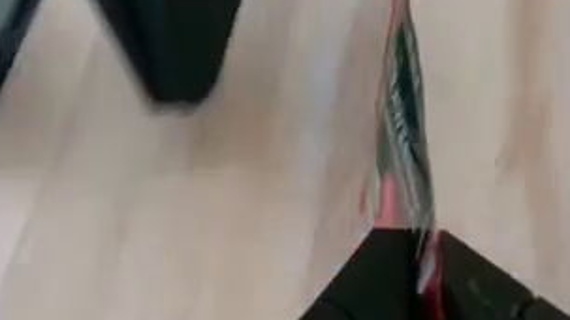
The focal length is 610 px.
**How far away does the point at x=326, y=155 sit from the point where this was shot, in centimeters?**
The point at x=326, y=155 is at a depth of 20.7 cm.

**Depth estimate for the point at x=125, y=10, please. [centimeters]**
The point at x=125, y=10 appears at a camera distance of 18.7 cm.

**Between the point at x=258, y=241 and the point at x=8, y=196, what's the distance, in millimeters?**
The actual distance between the point at x=258, y=241 and the point at x=8, y=196 is close to 111 mm.

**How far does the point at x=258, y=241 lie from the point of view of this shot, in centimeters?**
From the lens, the point at x=258, y=241 is about 20.1 cm away.

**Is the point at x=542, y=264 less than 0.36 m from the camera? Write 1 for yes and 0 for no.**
1

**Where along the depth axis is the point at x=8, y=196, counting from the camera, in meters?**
Looking through the camera, the point at x=8, y=196 is about 0.252 m away.

